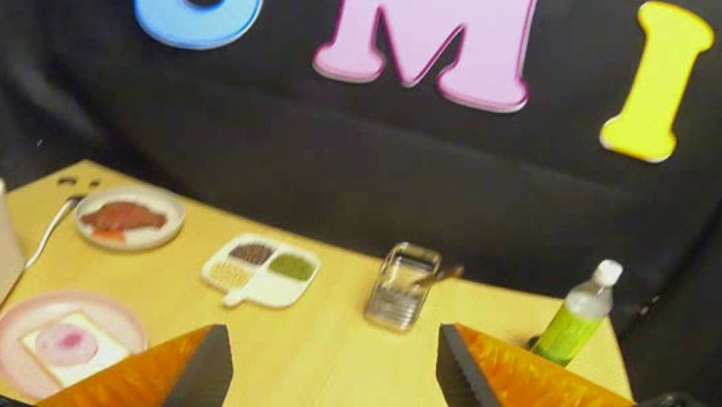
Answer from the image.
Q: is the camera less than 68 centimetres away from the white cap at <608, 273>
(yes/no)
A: Yes.
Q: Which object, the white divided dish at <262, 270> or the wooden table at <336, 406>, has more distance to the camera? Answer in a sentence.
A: I'd go with the white divided dish.
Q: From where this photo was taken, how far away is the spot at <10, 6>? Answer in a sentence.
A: It's 72.8 centimetres away.
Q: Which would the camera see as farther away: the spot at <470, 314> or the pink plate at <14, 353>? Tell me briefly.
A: the spot at <470, 314>
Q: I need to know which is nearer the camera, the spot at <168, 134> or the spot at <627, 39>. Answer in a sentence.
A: The nearer one is the spot at <627, 39>.
